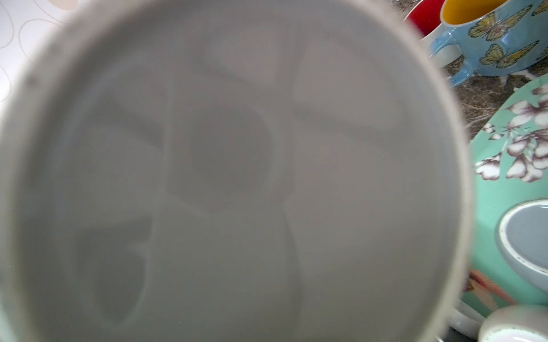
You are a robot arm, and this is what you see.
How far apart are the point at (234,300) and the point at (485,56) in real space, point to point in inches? 15.1 in
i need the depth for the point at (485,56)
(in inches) 9.7 in
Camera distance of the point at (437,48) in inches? 10.1 in
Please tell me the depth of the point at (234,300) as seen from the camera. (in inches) 3.3 in
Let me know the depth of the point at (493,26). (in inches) 8.4 in
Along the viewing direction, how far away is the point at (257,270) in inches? 3.6 in
